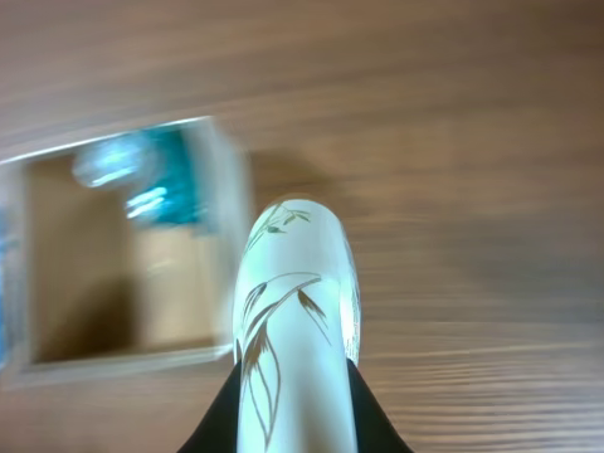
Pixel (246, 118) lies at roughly 43 centimeters from the camera.
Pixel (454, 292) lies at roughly 38 centimeters from the camera.
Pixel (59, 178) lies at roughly 41 centimeters from the camera.
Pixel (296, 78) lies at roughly 43 centimeters from the camera.
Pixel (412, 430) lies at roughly 37 centimeters from the camera.
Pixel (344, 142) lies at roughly 41 centimeters from the camera.
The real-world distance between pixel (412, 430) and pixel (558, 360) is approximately 14 centimeters.
